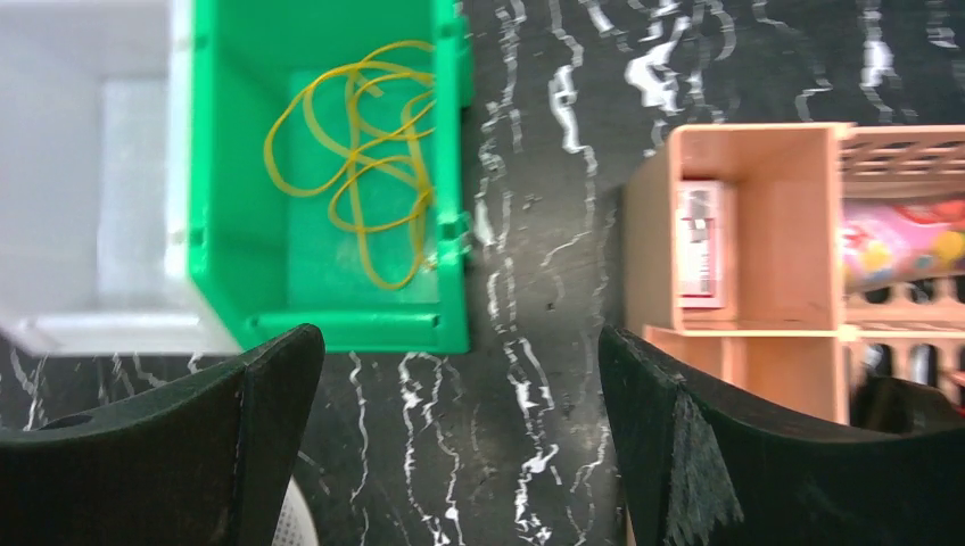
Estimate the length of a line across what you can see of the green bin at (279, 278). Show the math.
Real size: about 12.0 cm
Edges: (191, 173), (459, 176)
Size in pixels = sqrt((459 - 191)^2 + (176 - 173)^2) = 268 px
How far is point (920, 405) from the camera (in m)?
0.235
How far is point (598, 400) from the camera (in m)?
0.280
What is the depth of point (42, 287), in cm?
26.3
